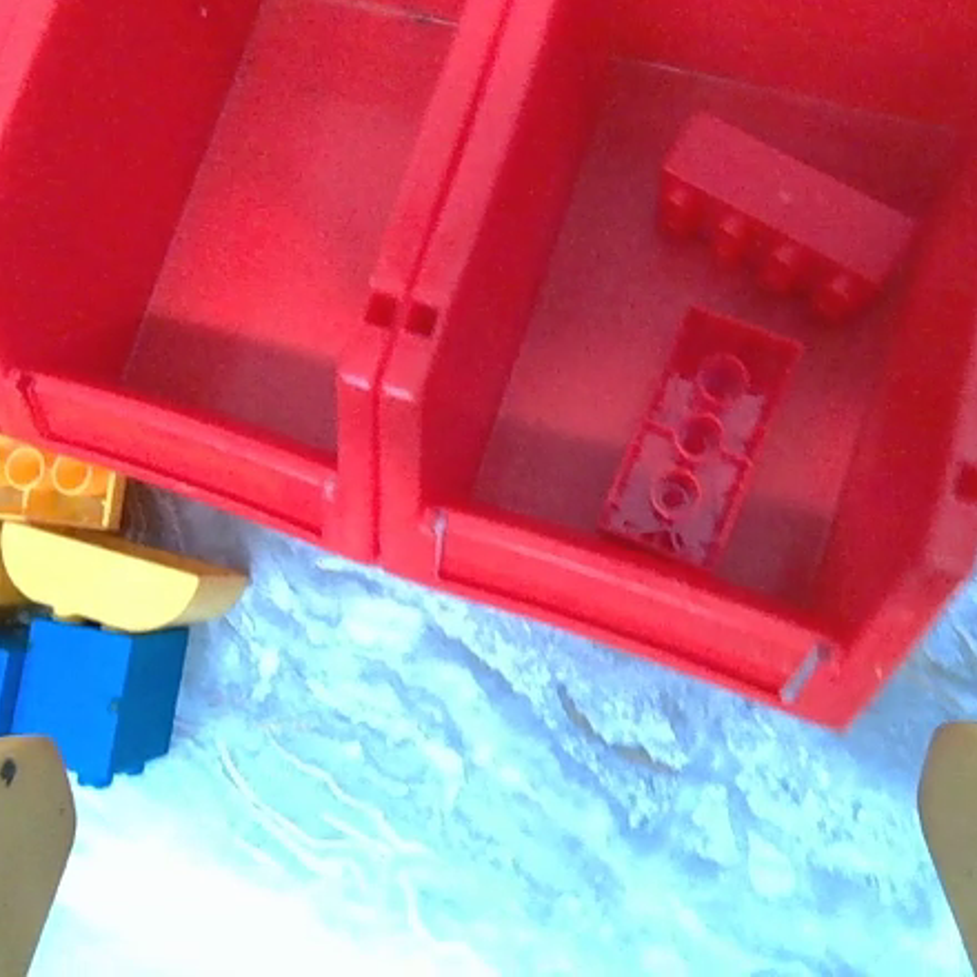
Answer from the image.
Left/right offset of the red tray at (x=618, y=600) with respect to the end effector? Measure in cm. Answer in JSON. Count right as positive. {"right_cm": 3.0}
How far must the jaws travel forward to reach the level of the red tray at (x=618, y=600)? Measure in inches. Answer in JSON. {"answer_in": 3.9}
